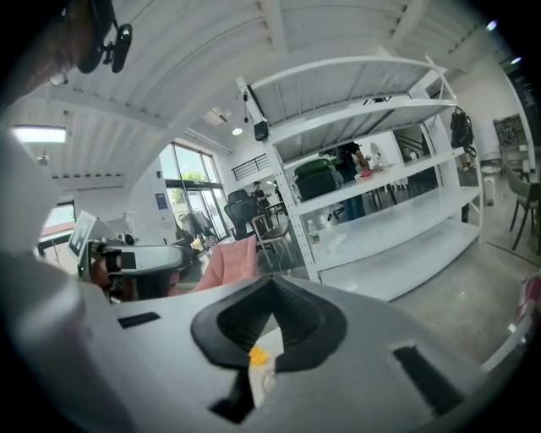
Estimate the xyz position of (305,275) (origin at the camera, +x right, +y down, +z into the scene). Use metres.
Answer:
(0.405, 0.735, 1.403)

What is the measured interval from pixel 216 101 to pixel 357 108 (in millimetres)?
1714

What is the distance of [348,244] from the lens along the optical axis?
773mm

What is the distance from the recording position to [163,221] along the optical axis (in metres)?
2.830

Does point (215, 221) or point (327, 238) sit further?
point (215, 221)

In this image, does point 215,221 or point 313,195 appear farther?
point 215,221

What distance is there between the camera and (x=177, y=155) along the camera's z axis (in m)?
4.182

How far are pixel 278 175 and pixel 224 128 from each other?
7.006 metres

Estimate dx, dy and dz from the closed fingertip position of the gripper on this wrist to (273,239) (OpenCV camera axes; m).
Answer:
(0.030, 0.265, 1.420)

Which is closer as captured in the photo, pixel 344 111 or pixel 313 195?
pixel 344 111

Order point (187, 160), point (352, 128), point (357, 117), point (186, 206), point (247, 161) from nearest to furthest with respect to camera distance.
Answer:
point (357, 117)
point (352, 128)
point (186, 206)
point (187, 160)
point (247, 161)

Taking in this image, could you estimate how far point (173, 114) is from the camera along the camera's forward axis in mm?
1325

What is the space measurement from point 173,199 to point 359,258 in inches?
191.63

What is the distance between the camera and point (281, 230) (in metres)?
1.708

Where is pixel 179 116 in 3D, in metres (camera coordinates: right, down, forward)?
(-1.303, -1.381, 1.309)

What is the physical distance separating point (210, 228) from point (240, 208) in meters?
2.867

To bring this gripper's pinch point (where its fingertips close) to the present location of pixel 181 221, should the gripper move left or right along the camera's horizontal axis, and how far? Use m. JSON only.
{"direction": "left", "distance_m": 2.758}

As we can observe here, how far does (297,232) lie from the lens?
2.333 feet

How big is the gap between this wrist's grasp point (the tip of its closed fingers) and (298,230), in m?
0.623

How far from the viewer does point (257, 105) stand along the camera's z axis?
61.5 cm

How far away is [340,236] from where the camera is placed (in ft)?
2.875

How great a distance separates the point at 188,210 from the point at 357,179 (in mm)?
4892

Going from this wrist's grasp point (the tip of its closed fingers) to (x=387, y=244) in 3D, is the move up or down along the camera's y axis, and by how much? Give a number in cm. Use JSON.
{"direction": "down", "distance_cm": 13.9}

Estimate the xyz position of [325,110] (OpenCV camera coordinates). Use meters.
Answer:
(0.572, -1.105, 1.086)

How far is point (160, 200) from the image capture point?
288.7cm

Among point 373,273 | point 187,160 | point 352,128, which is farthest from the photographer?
point 187,160

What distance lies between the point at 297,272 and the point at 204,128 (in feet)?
22.462
